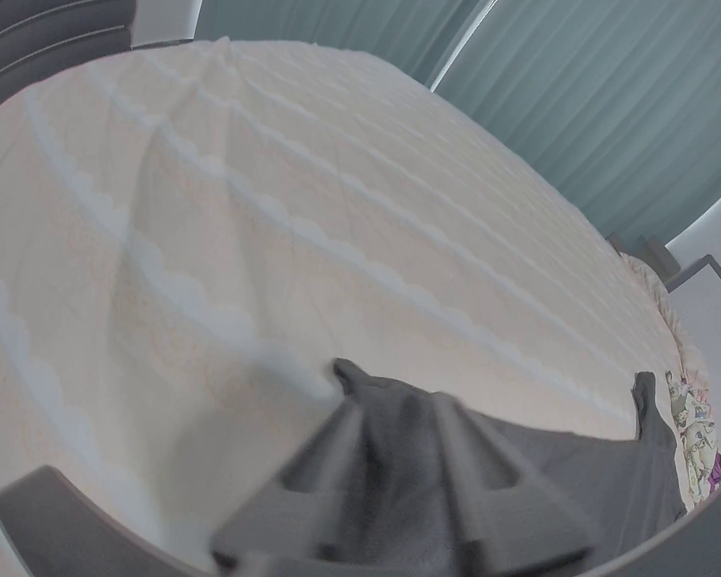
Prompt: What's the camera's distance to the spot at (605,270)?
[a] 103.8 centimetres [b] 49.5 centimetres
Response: b

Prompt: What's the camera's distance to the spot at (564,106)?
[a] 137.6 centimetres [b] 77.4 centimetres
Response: b

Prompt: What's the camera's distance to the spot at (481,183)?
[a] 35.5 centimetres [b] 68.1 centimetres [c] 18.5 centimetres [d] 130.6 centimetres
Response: a

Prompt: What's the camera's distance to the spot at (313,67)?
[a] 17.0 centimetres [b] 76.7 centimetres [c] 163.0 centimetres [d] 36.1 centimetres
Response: d

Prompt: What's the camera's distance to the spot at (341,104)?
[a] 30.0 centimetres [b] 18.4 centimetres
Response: a

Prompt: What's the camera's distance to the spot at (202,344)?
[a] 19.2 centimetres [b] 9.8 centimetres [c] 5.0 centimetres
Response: b

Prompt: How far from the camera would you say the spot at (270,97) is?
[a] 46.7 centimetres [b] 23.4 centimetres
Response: b

